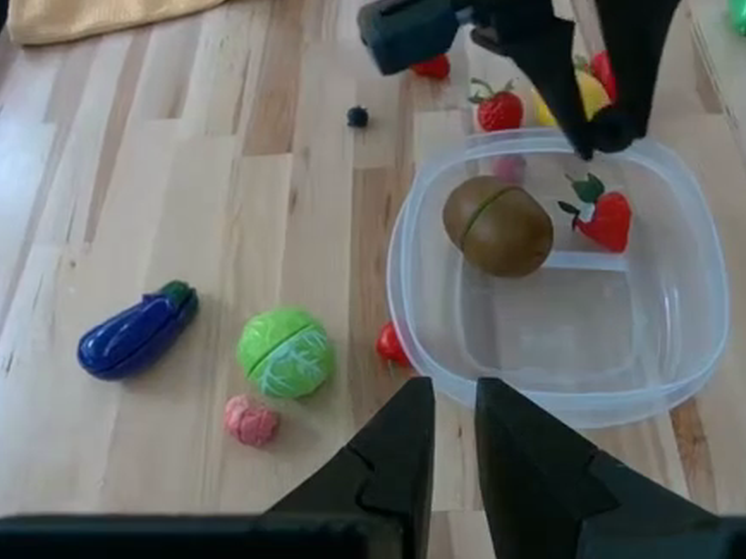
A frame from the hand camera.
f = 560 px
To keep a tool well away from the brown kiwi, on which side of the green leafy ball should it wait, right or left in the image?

left

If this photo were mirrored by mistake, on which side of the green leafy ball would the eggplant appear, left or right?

right

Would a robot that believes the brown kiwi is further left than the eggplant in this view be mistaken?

yes

